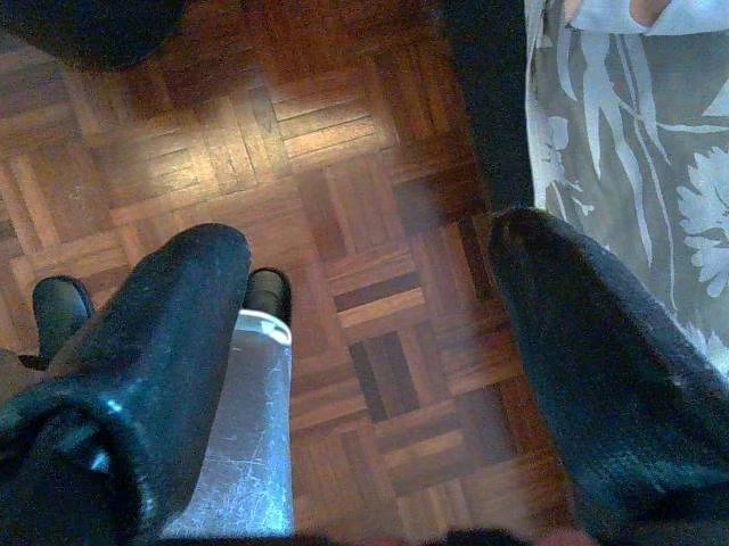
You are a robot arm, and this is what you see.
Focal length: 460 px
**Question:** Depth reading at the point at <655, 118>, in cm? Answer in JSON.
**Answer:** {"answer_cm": 29.9}

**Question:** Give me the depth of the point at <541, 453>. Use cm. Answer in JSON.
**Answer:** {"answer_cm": 70.7}

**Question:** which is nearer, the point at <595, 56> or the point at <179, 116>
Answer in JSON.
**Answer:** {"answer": "point at <595, 56>"}

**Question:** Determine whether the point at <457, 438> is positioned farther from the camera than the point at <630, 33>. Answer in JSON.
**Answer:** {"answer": true}

